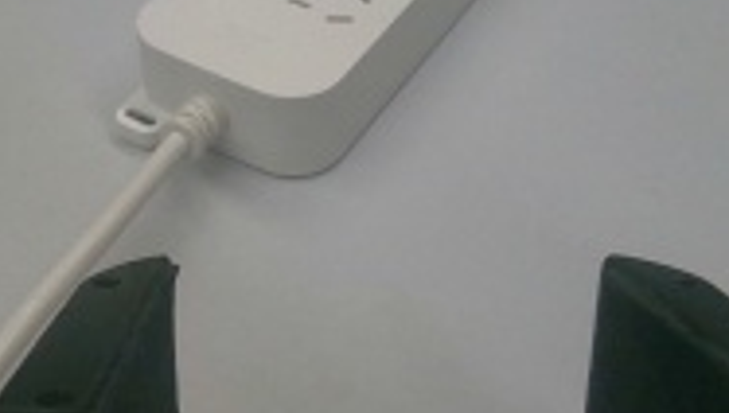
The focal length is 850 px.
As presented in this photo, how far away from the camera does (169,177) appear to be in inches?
9.82

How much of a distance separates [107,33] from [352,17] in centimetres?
9.4

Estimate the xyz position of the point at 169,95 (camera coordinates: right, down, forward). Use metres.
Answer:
(-0.058, -0.033, 0.249)

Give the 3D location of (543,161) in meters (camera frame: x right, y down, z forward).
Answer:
(0.054, -0.013, 0.264)

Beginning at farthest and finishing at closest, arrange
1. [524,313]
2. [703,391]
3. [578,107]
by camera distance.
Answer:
[578,107] → [524,313] → [703,391]

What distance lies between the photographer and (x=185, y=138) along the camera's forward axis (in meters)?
0.23

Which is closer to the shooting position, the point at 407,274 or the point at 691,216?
the point at 407,274

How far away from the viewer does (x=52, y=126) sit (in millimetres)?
260

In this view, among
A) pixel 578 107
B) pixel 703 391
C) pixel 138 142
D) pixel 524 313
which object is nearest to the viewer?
pixel 703 391

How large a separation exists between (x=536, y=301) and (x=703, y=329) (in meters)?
0.14

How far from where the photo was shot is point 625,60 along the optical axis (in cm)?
29.9

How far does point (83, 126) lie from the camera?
0.856ft

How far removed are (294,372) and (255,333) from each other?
0.01 m

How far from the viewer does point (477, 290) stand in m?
0.23

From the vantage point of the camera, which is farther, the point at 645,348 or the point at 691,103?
the point at 691,103

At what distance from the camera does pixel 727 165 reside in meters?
0.27

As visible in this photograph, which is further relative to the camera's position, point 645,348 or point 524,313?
point 524,313

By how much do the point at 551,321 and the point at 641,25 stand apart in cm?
13.7

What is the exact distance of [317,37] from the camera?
9.68 inches

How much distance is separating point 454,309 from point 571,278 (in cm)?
3.5

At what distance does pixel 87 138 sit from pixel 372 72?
0.293ft

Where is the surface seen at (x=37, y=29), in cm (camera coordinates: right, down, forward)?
(-11.5, -6.2, 29.1)

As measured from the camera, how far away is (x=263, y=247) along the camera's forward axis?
0.767 feet
